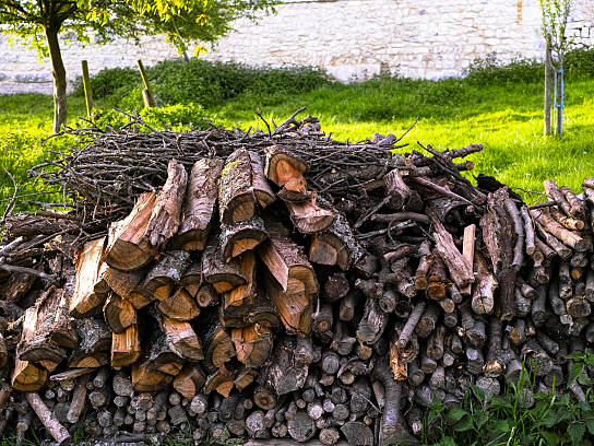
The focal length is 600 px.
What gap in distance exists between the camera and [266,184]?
345cm

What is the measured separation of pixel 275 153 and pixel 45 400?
2019mm

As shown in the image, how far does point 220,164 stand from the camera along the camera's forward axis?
392cm

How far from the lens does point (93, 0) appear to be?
12439 millimetres

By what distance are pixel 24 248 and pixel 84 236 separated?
63 centimetres

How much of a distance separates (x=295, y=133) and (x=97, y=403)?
2881 millimetres

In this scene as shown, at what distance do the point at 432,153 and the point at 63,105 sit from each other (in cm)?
1118

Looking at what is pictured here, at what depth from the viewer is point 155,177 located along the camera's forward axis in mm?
4316

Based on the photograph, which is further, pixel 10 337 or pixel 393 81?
pixel 393 81

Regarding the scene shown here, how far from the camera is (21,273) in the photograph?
4.28 metres

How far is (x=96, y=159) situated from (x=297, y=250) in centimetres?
194

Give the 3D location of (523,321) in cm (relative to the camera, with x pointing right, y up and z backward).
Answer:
(131, -57, -349)

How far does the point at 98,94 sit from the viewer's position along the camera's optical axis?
1972cm

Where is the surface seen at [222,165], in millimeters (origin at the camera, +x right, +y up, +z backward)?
(-487, 373, -3908)

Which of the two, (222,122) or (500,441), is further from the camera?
(222,122)

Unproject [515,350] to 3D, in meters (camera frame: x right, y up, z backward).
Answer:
(1.27, -0.74, -3.51)

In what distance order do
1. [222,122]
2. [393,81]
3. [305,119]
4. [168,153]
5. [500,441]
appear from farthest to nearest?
[393,81], [222,122], [305,119], [168,153], [500,441]

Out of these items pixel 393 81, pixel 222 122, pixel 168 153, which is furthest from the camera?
pixel 393 81

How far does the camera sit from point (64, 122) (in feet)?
43.4

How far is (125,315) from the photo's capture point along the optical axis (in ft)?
11.2

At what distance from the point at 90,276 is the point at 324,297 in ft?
4.54

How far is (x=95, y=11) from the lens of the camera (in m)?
8.44

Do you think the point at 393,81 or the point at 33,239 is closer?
the point at 33,239
